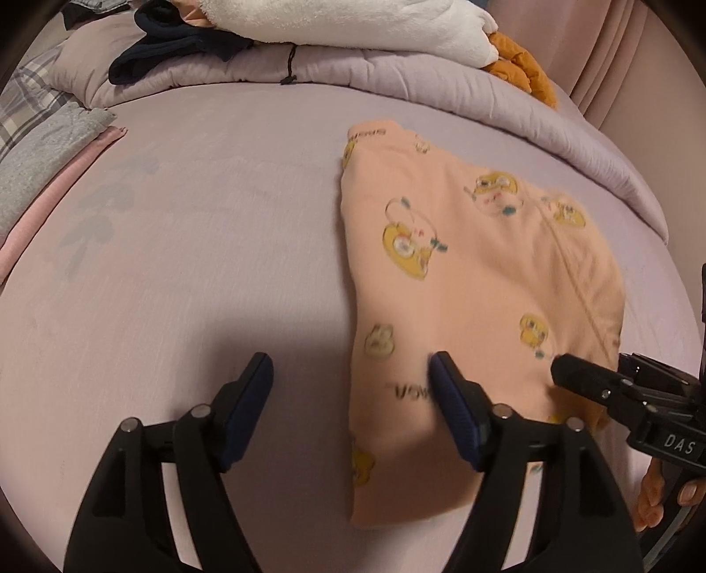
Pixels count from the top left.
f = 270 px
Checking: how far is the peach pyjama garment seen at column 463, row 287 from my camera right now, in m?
0.139m.
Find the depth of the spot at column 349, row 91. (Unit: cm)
30.7cm.
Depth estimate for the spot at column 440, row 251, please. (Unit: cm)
14.7cm.
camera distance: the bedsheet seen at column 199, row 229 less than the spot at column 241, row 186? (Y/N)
Y.
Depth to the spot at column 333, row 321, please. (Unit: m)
0.138m.
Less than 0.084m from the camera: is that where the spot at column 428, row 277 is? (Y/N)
N.
